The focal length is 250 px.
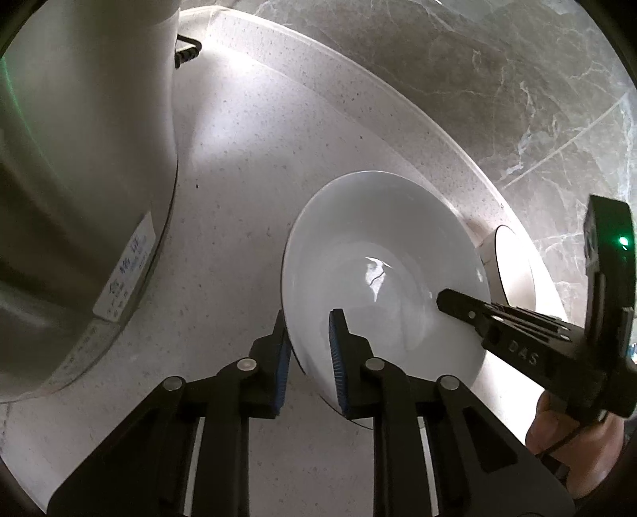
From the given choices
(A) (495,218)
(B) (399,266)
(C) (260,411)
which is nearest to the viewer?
(C) (260,411)

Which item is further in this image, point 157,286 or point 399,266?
point 399,266

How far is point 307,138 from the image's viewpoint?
241mm

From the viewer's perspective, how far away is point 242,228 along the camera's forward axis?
181 millimetres

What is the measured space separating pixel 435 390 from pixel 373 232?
0.410 feet

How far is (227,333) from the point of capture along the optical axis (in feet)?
0.491

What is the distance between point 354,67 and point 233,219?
0.801 ft

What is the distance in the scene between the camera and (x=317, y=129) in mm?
252

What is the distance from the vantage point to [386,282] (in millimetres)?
180

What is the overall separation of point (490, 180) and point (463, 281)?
0.181 m

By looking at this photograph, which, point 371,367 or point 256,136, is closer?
point 371,367

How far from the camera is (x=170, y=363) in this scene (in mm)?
127

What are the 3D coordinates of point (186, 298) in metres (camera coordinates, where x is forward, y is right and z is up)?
(0.147, -0.084, -0.028)

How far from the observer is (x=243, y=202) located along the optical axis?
0.621ft

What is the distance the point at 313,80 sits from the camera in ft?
0.881

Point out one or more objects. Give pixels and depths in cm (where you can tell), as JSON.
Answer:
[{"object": "speckled counter", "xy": [238, 198], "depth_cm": 18.9}, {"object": "marble wall", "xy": [477, 80], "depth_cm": 17.3}, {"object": "tall steel appliance", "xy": [80, 158]}, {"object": "white deep plate", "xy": [382, 247], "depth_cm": 18.0}]

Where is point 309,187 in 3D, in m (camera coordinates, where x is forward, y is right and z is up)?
(0.218, -0.003, 0.063)

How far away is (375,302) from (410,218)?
0.069m
